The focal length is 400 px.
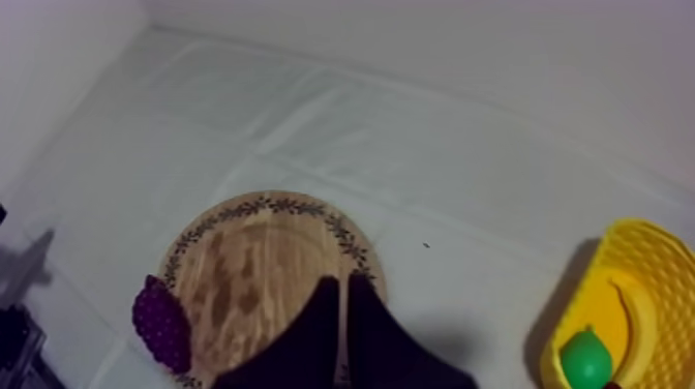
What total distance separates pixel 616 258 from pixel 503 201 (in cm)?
17.0

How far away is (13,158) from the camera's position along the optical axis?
0.610 meters

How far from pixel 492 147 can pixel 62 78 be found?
0.857 m

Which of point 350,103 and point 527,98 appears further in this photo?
point 350,103

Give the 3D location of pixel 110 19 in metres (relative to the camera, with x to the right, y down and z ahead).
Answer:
(-0.561, -0.400, 0.717)

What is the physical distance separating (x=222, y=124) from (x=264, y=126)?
7.5cm

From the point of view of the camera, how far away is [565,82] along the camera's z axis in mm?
478

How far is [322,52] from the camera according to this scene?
658 mm

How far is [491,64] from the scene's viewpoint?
52.3cm

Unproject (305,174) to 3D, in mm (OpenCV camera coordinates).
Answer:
(-73, -30, 552)

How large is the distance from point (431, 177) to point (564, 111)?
0.222m

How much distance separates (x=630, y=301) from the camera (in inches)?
15.65

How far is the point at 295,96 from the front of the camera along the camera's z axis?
62.9cm

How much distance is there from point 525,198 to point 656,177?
234mm

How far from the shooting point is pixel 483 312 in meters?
0.436

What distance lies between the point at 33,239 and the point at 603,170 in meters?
0.951

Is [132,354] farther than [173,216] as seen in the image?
No

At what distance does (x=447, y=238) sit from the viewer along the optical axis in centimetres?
48.5

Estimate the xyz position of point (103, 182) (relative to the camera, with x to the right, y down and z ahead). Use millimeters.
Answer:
(-436, -24, 589)

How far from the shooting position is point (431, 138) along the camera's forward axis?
56.2cm

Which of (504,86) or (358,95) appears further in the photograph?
(358,95)
